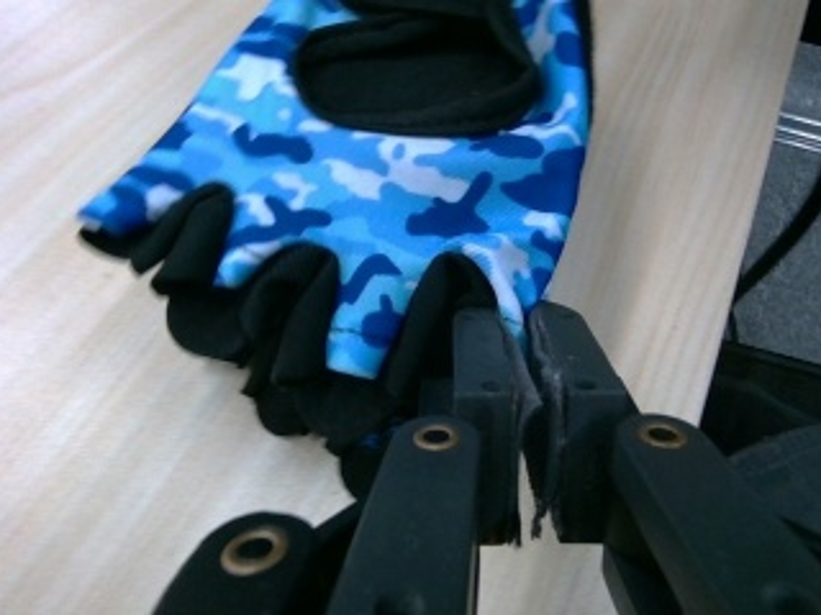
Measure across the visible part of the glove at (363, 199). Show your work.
Real size ≈ 7.6 cm
Endpoints: (93, 199), (573, 199)
Apparent size = 573 - 93 = 480 px
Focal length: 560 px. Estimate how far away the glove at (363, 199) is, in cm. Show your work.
Distance from the camera = focal length · real size / apparent size = 560 · 7.6 / 480 = 8.9 cm
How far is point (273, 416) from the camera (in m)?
0.13
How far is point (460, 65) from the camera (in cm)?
10.3
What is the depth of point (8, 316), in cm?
15.4
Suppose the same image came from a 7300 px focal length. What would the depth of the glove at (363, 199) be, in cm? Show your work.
Distance from the camera = focal length · real size / apparent size = 7300 · 7.6 / 480 = 115.6 cm
